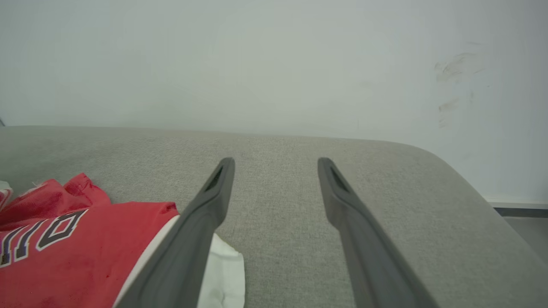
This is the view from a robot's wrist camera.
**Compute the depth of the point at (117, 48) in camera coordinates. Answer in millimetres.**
It's about 515 mm away.

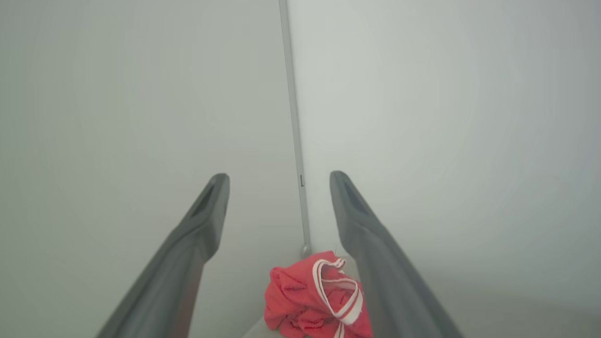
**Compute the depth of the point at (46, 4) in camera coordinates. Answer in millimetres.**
It's about 290 mm away.

